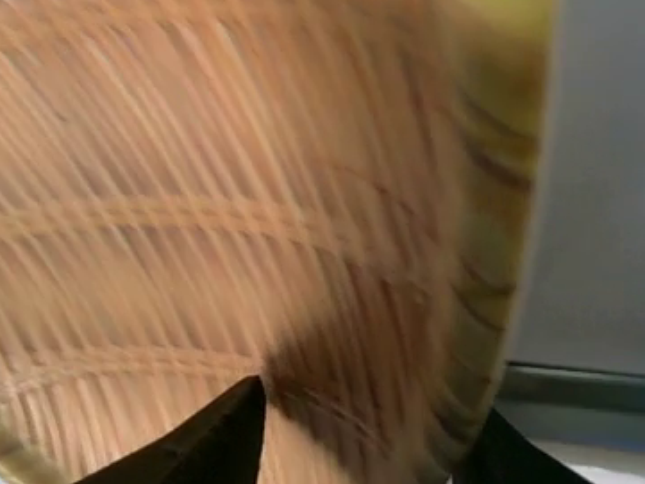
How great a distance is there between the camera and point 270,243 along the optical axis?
12.4 cm

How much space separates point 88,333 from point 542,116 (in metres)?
0.11

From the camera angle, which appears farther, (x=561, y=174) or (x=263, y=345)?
(x=263, y=345)

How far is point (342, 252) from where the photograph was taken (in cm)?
11.7

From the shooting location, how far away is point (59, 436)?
0.607ft

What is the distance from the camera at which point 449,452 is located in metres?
0.12

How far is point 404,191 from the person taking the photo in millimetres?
105

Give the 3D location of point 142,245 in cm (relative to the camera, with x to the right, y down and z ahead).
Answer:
(-3.5, 0.1, 13.9)

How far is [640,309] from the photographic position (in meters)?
0.12

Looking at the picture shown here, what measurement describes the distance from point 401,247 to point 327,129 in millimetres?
21

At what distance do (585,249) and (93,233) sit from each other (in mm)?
93

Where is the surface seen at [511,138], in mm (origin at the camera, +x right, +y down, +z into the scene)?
(25, -14, 92)

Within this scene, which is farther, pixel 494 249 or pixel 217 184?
pixel 217 184

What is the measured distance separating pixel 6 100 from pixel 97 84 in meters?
0.02

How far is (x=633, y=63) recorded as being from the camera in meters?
0.09

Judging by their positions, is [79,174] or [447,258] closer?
[447,258]

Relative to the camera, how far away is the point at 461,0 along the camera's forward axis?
83mm

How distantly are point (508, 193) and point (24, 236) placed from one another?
10.4cm

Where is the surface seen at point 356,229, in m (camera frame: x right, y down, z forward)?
(0.006, -0.002, 0.114)

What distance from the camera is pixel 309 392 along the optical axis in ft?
0.45

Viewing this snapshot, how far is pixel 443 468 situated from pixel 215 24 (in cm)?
8.2
